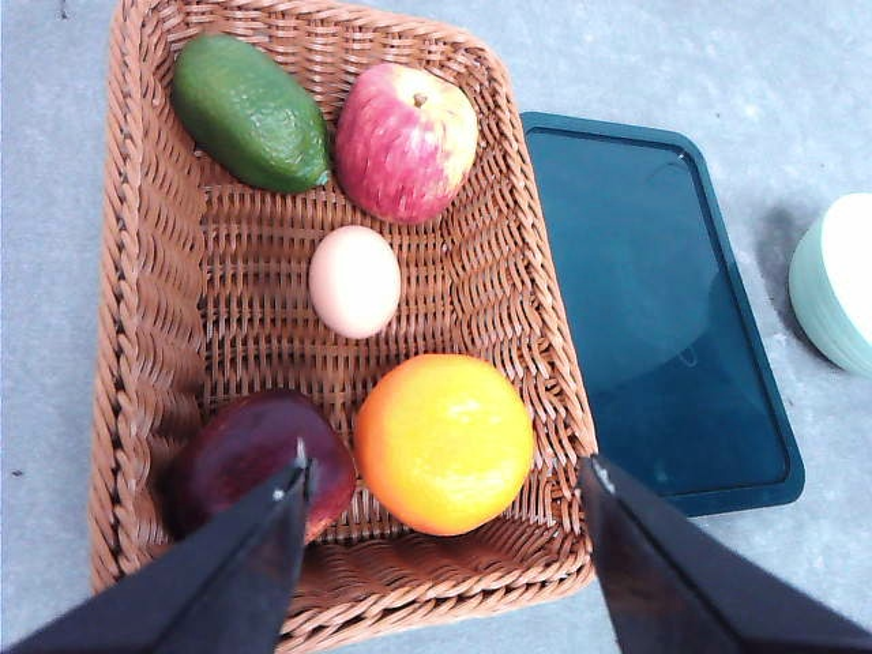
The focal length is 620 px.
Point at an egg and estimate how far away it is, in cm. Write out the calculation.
Location: (356, 279)
Endpoints: (355, 225), (355, 338)
Size in the image = 338 - 225 = 113 px
Real size ~ 5.6 cm
Distance = focal length * real size / size in the image = 620 * 5.6 / 113 = 30.7 cm
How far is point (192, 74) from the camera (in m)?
0.282
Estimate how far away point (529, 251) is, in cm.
31.3
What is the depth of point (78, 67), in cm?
33.0
